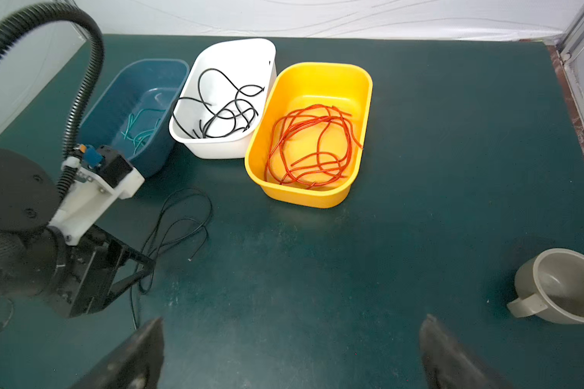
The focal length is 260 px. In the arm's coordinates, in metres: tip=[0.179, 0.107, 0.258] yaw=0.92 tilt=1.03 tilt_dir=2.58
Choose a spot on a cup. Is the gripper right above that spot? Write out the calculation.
Cup: pixel (568, 285)
Spot straight below the gripper: (319, 347)
Gap right in the image ≈ 0.273 m
Gap up in the image ≈ 0.049 m
Image right, in the arm's axes = (cos(yaw), sin(yaw)) = (cos(0.92), sin(0.92)) = (0.606, 0.796)
Image up, in the arm's axes = (-sin(yaw), cos(yaw)) = (-0.796, 0.606)
Move = gap right × image right + gap up × image up = 0.273 × (0.606, 0.796) + 0.049 × (-0.796, 0.606) = (0.126, 0.247) m
Target = tip + move = (0.179, 0.107) + (0.126, 0.247) = (0.305, 0.354) m
Distance to move = √(0.126² + 0.247²) = 0.277 m
Lined up (within 0.02 m)? 0.277 ≥ 0.02, so no
